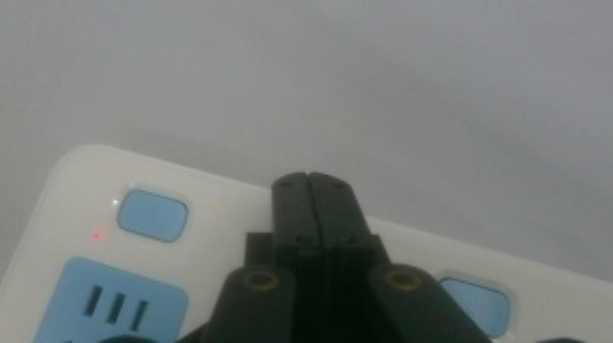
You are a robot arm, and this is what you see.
Q1. From where this photo was taken, how far away is the power strip?
A1. approx. 114 mm

Q2. I'm about to grab the blue button at (151, 215). How wide is it?
A2. approx. 11 mm

Q3. The blue button at (151, 215) length?
A3. approx. 18 mm

